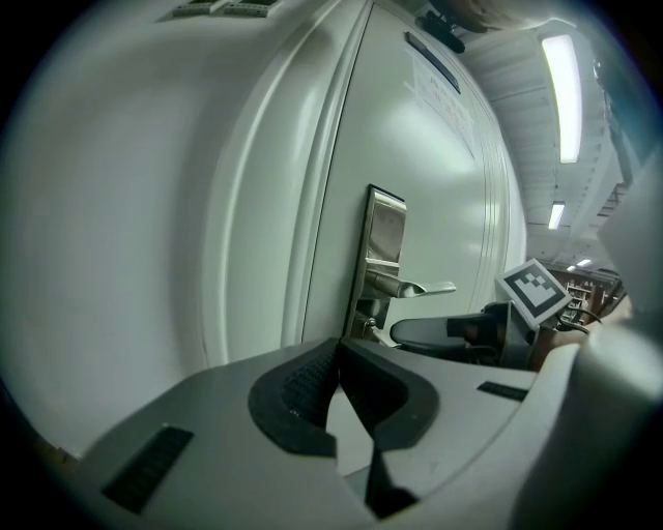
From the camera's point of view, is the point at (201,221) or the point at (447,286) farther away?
The point at (447,286).
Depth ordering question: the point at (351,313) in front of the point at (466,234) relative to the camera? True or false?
True.
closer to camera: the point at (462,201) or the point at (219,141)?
The point at (219,141).
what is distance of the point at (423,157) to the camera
0.239 m.
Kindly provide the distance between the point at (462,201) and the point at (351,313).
0.397 m.
